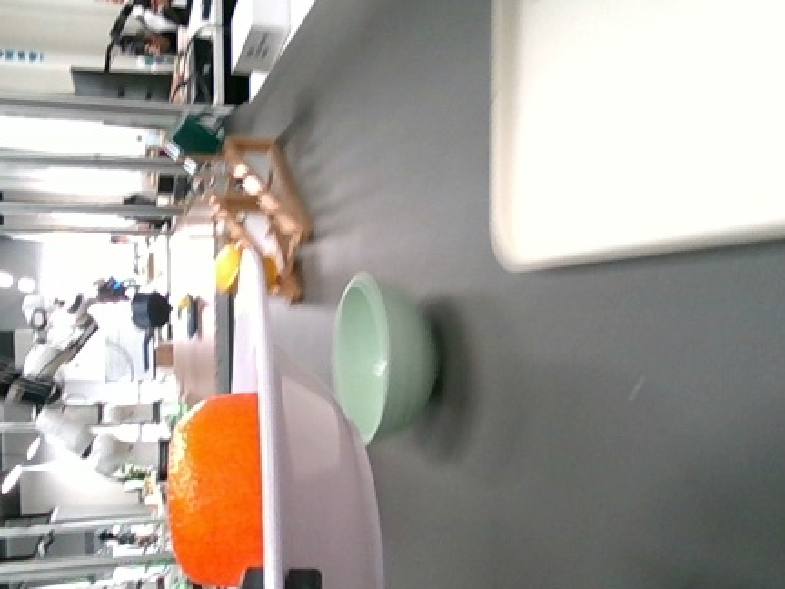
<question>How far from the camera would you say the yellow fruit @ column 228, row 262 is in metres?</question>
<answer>Somewhere near 0.997 m.</answer>
